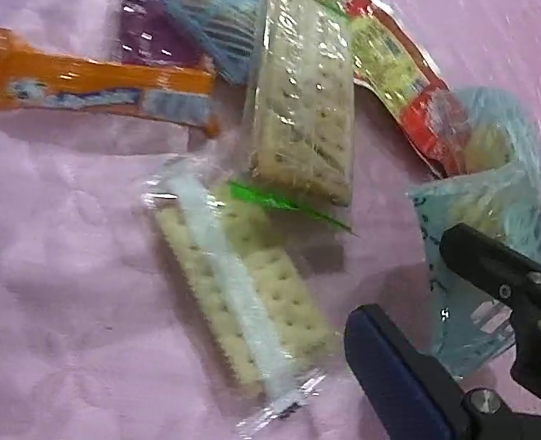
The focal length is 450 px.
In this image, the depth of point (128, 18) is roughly 0.189 meters.
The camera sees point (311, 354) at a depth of 0.170 meters.
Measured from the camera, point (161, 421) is 0.146 meters away.
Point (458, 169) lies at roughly 0.237 meters from the camera.
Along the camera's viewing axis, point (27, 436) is 0.125 meters out.
